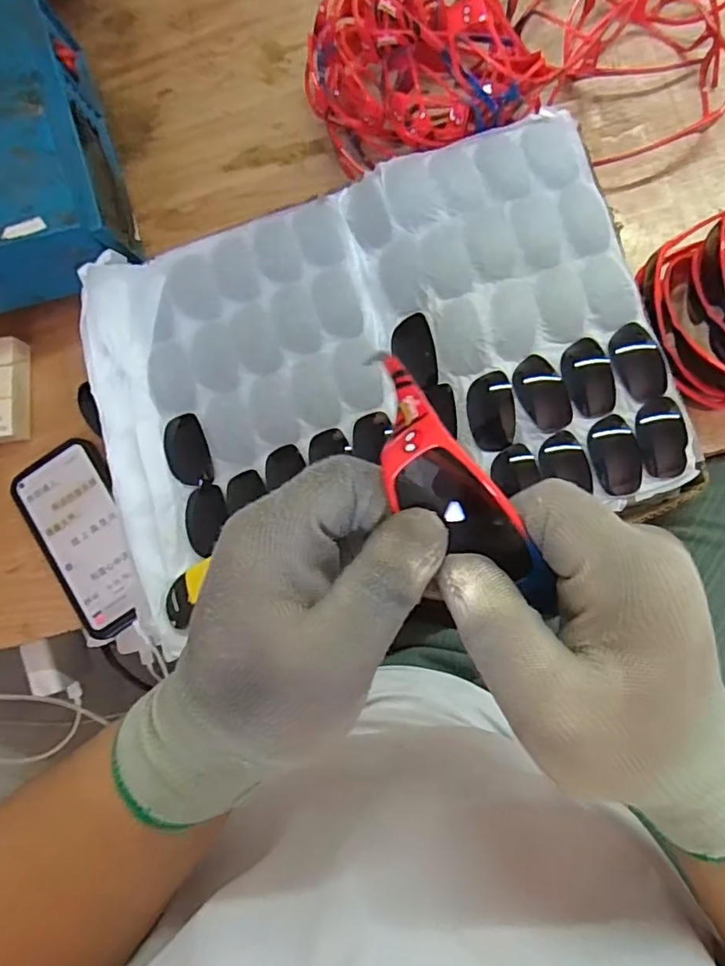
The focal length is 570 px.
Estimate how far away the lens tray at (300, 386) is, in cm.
41.9
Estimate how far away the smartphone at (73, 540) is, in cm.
48.3
